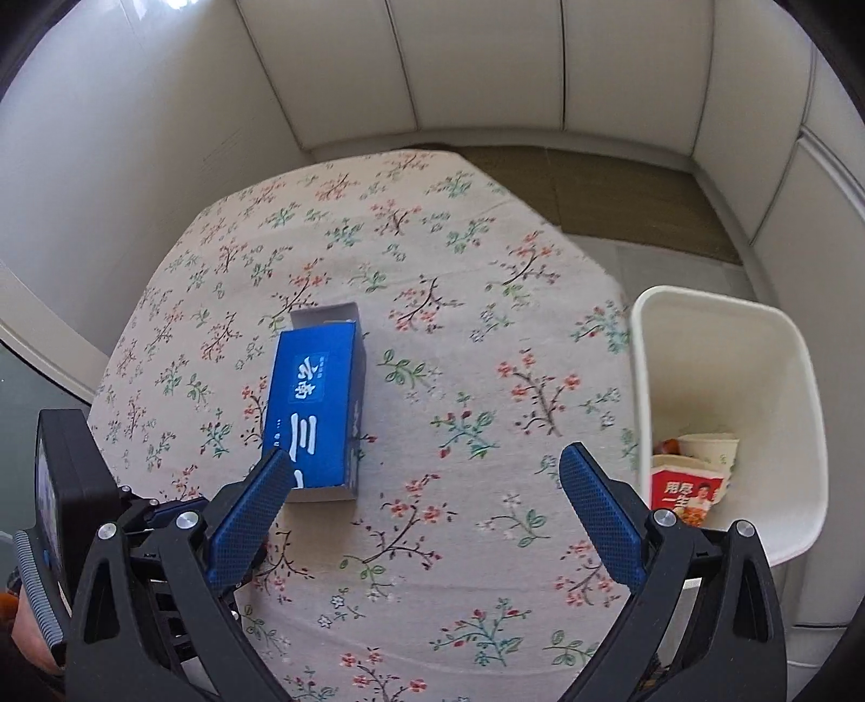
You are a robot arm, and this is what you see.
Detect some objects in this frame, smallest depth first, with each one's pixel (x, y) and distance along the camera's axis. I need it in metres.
blue cardboard box: [313, 413]; 0.180 m
red paper cup: [687, 487]; 0.261 m

